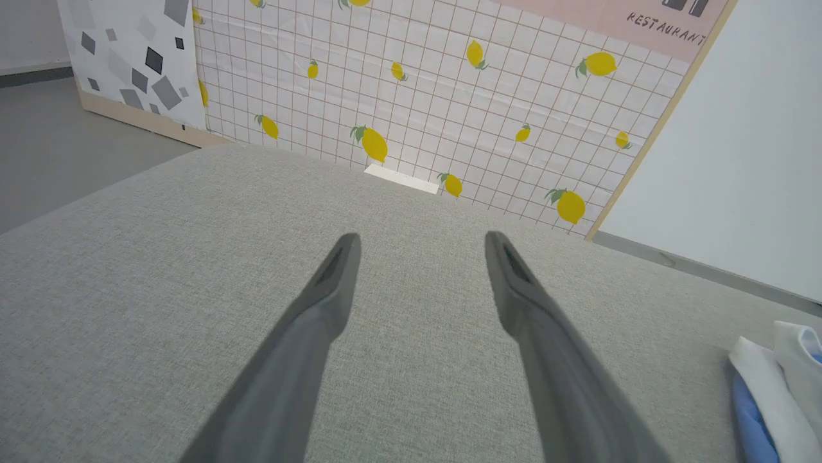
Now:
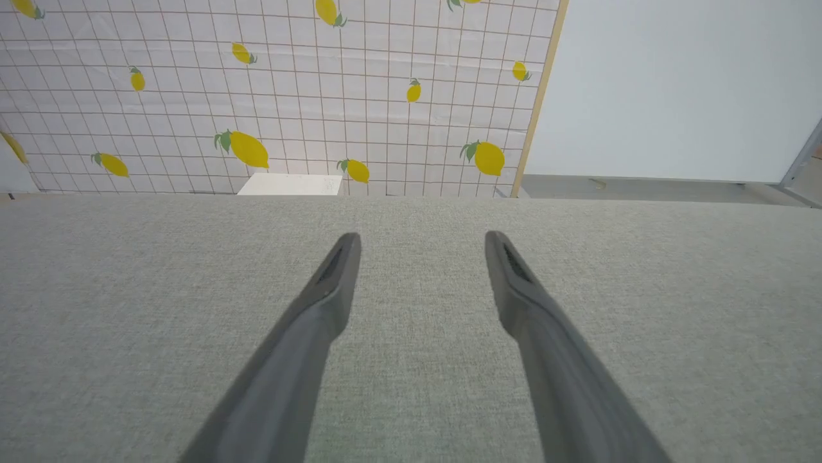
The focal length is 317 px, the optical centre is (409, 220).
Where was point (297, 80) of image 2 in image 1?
[432, 101]
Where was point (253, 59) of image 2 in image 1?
[404, 78]
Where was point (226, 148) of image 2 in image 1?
[358, 138]
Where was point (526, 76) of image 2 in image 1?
[627, 145]
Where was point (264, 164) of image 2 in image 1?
[381, 159]
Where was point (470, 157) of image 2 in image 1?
[554, 200]
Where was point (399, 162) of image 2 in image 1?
[490, 187]
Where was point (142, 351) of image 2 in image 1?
[381, 255]
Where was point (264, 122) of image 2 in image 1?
[394, 127]
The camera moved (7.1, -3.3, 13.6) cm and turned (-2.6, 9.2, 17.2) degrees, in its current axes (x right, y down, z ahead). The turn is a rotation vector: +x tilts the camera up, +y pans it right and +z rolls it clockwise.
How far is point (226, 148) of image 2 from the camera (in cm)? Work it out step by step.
Match in image 1: (358, 138)
Lens distortion: small
With the camera's turn undone = (358, 138) rotated by (2.6, -9.2, -17.2) degrees = (278, 146)
Disparity in x = 278 - 226 = 52 px
Pixels from centre = 278 - 409 = -131 px
Depth = (focal length × move right - pixels from centre × move ahead) / disparity = (317 × 7.1 - (-131) × 13.6) / 52 = (2250.7 - (-1781.6)) / 52 = 4032.3 / 52 = 77.5 cm
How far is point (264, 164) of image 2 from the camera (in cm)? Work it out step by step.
Match in image 1: (381, 159)
Lens distortion: small
With the camera's turn undone = (381, 159) rotated by (2.6, -9.2, -17.2) degrees = (309, 161)
Disparity in x = 309 - 264 = 45 px
Pixels from centre = 309 - 409 = -100 px
Depth = (focal length × move right - pixels from centre × move ahead) / disparity = (317 × 7.1 - (-100) × 13.6) / 45 = (2250.7 - (-1360)) / 45 = 3610.7 / 45 = 80.2 cm
